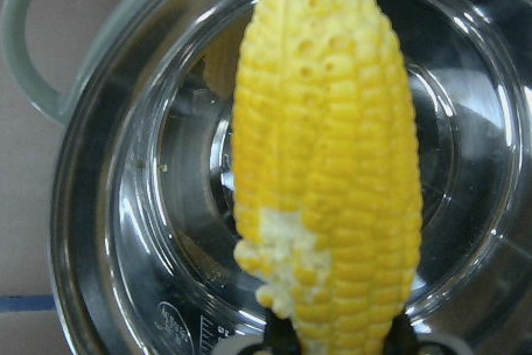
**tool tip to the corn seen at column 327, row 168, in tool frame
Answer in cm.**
0.3 cm left; 4.9 cm up; 2.9 cm back

